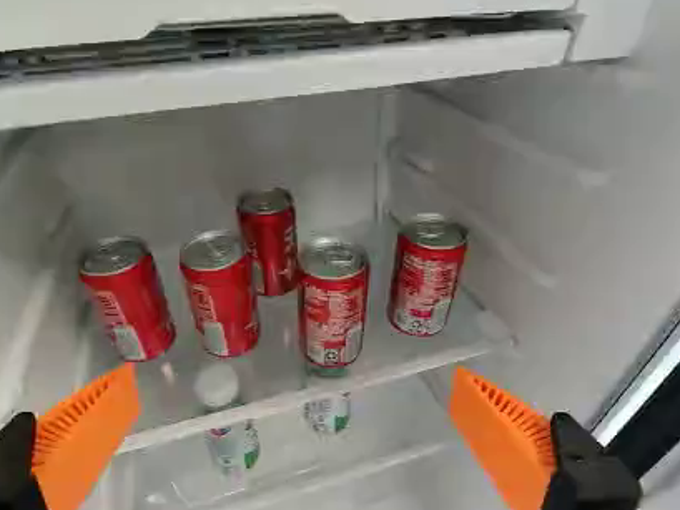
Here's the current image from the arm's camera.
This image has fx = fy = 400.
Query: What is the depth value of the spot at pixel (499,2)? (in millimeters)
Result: It's roughly 203 mm from the lens.
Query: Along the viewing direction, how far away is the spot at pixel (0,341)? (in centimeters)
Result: Looks like 22.5 cm.
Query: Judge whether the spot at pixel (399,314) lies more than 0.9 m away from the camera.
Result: No
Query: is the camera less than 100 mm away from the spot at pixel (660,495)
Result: No
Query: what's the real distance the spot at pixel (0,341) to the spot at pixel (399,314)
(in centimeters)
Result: I get 30.6 cm.
